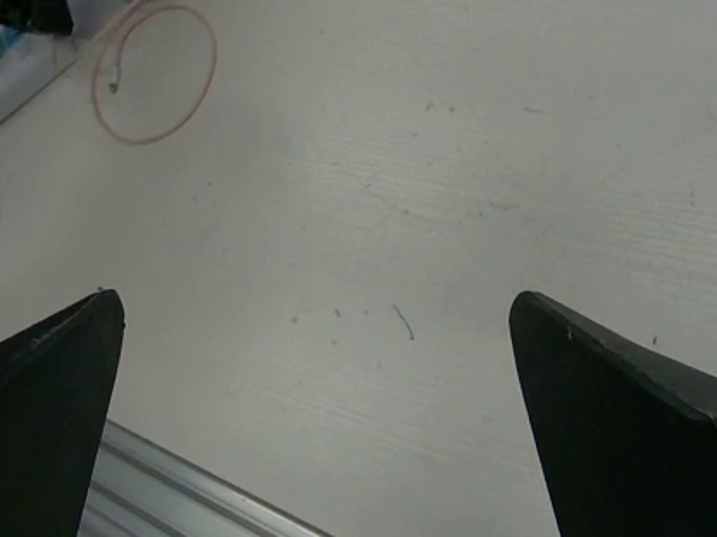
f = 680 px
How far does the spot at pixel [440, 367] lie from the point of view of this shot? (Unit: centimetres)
39.8 cm
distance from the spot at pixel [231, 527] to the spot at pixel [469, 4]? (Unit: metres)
0.363 m
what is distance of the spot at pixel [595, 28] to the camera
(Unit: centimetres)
37.8 cm
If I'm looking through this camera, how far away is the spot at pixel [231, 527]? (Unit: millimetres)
441 mm
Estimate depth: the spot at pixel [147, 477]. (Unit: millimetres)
474 mm
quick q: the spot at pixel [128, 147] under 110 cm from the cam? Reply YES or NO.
YES
